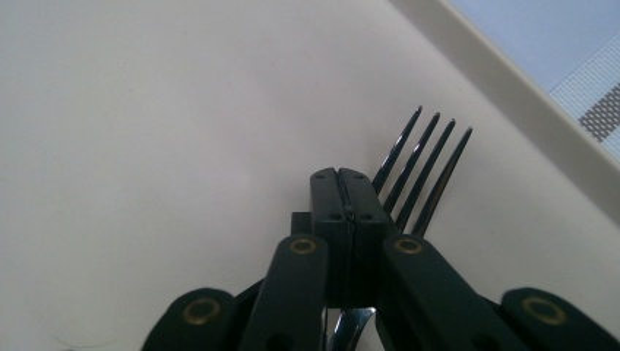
* **the dark fork at (420, 176) depth (cm):** 11.9
* **the spot at pixel (452, 37) depth (cm):** 12.2
* **the spot at pixel (473, 88) depth (cm):** 12.5
